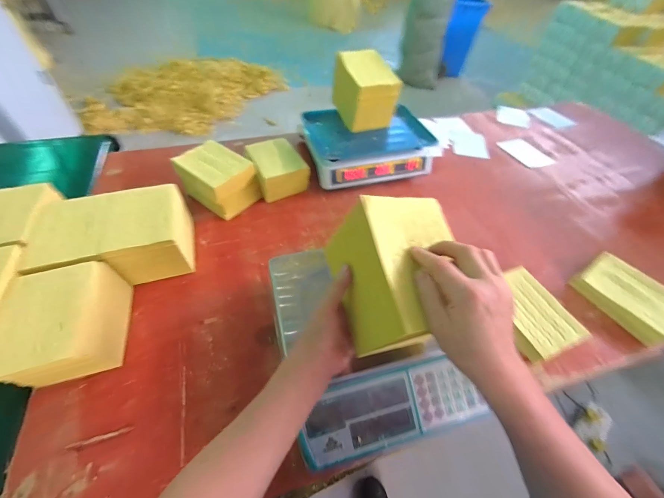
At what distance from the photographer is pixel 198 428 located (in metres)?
0.435

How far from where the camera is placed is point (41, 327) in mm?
404

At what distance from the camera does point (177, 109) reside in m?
2.380

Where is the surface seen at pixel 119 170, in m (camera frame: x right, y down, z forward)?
(-0.586, -0.218, 0.793)

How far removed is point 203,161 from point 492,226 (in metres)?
0.709

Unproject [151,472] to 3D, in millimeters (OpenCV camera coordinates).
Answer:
(-251, 311, 400)

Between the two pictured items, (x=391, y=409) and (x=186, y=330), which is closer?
(x=391, y=409)

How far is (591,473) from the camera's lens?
25.4cm

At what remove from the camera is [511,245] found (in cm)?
68.1

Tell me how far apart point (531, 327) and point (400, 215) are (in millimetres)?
375

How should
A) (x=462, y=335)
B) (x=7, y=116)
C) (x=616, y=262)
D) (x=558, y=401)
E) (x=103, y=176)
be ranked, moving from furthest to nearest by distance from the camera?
(x=7, y=116) > (x=558, y=401) > (x=103, y=176) > (x=616, y=262) > (x=462, y=335)

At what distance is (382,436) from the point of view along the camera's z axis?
40.5cm

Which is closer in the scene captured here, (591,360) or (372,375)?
(372,375)

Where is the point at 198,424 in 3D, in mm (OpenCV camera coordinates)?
(-203, 267, 438)

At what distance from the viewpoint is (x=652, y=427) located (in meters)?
1.311

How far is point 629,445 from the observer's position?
1.369 metres

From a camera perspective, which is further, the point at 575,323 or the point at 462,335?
the point at 575,323

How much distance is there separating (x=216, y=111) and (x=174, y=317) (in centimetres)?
249.1

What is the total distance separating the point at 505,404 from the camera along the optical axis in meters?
0.265

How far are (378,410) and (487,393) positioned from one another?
0.185 m

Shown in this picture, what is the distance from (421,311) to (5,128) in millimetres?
2411

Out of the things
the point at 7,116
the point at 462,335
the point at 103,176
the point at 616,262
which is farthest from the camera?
the point at 7,116

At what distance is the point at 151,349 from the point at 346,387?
1.154 feet
